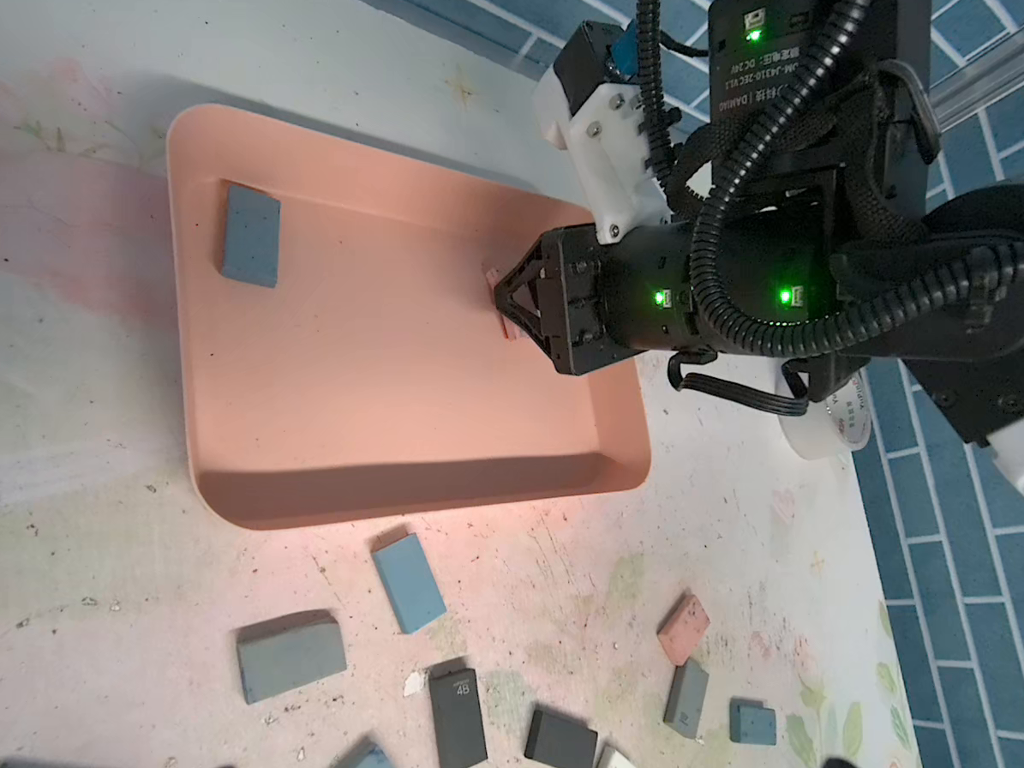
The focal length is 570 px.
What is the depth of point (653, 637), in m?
0.41
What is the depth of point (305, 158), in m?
0.30
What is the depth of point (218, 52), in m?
0.31
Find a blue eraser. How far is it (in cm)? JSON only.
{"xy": [402, 562], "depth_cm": 30.5}
